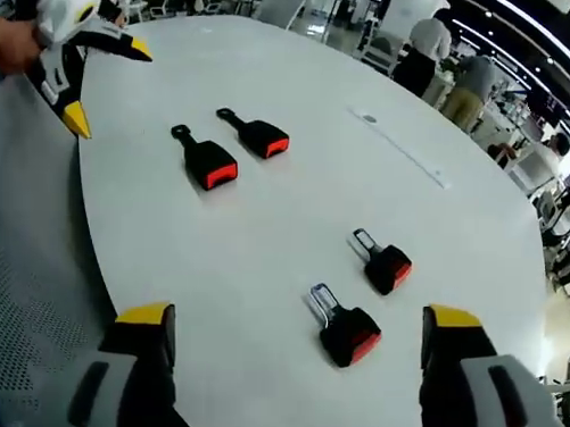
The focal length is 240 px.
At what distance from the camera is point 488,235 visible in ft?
1.29

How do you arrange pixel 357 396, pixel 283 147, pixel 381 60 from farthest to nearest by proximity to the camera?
pixel 381 60, pixel 283 147, pixel 357 396

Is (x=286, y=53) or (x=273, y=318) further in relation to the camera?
(x=286, y=53)

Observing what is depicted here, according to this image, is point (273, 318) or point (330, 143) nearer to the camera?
point (273, 318)

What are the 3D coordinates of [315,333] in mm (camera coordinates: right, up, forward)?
(30, -119, 216)

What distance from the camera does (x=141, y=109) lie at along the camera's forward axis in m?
0.38

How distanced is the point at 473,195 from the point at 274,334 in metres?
0.58

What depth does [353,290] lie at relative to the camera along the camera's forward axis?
0.837 feet

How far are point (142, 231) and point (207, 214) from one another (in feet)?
0.27

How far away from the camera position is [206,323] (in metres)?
0.20

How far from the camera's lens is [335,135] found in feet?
1.47

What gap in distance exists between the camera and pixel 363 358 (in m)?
0.21

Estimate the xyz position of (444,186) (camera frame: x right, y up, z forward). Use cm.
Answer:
(35.3, 5.6, 44.7)

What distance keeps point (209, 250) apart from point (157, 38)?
3.473ft

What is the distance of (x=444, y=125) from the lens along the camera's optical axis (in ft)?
2.43

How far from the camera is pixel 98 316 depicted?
0.17m

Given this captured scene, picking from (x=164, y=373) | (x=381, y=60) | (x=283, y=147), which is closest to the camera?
(x=164, y=373)

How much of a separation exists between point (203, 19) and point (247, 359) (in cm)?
178.7

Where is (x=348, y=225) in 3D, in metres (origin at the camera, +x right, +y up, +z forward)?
(0.085, -0.016, 0.312)

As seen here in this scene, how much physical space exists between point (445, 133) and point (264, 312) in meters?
0.84

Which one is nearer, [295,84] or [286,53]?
[295,84]

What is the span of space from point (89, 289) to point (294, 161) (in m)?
0.33

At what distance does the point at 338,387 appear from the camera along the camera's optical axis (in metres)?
0.18
